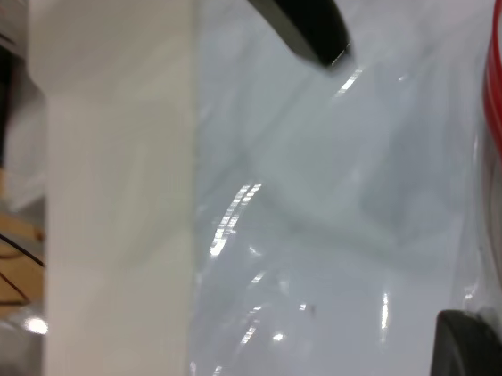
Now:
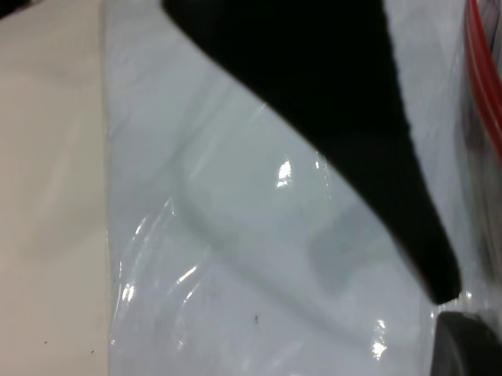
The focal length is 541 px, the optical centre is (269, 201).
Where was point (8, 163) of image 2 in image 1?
[88, 187]
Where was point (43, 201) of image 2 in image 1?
[123, 216]
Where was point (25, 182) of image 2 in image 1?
[105, 201]
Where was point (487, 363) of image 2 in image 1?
on the gripper
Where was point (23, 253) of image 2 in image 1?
[112, 265]
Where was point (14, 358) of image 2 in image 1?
[117, 359]
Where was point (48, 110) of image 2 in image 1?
[116, 134]
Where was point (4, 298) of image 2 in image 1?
[102, 307]
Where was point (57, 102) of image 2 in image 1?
[122, 125]
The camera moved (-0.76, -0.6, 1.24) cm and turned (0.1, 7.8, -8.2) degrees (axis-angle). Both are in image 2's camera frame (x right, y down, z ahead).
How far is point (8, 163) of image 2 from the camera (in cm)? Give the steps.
Match in image 1: (88, 187)
Lens distortion: small
Without the rotation = (88, 187) rotated by (-0.1, -7.8, 8.2) degrees = (6, 155)
Parallax in y = 155 − 163 = -8 px, too small to triangulate
Depth by eye ≈ 31.9 cm
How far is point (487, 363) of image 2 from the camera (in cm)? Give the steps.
Match in image 1: it moves with the camera, so can't triangulate
Depth by eye ≈ 9.9 cm
